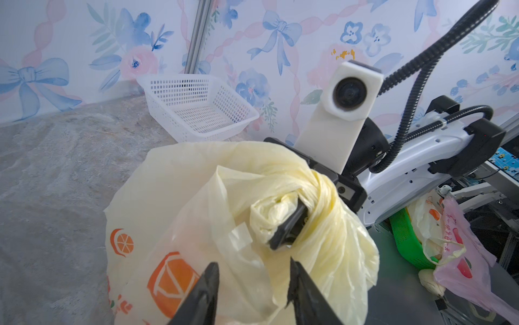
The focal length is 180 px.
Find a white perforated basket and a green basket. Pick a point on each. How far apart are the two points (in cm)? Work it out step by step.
White perforated basket: pixel (195, 106), depth ≈ 71.7 cm
Green basket: pixel (408, 243), depth ≈ 67.7 cm
Difference across the image ≈ 94.5 cm
Depth difference = 71.7 - 67.7 = 4.0 cm
Straight-line distance = sqrt(difference across the image^2 + depth difference^2) = sqrt(94.5^2 + 4.0^2) = 94.6 cm
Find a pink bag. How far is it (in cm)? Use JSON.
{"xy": [463, 275], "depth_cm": 60.2}
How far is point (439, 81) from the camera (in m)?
0.552
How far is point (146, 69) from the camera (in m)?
0.617
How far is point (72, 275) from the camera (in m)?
0.274
